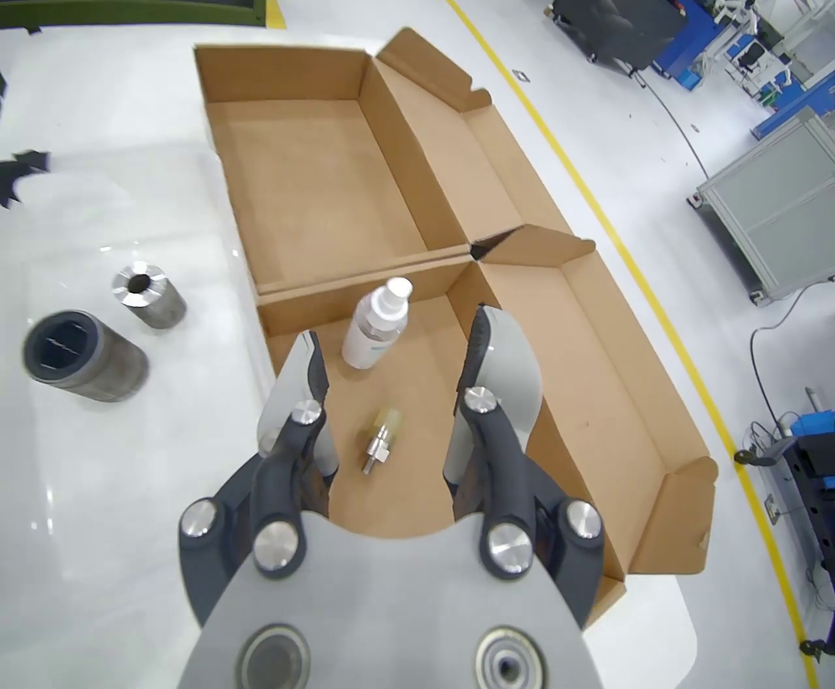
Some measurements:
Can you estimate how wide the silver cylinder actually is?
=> 3.8 centimetres
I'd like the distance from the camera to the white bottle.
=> 22.8 centimetres
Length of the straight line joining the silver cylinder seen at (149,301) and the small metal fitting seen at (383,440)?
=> 21.9 centimetres
